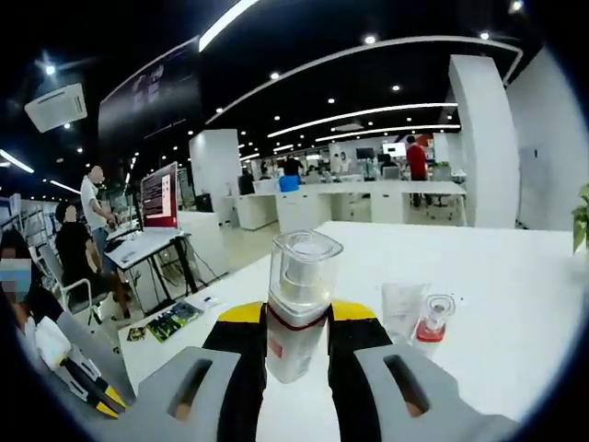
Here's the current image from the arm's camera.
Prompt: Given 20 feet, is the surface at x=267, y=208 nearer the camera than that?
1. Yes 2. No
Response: 1.

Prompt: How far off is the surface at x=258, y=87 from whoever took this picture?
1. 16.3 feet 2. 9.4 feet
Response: 2.

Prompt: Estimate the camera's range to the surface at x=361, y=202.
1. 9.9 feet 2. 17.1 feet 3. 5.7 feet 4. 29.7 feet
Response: 2.

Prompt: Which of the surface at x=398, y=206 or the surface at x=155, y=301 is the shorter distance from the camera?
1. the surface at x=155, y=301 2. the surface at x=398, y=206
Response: 1.

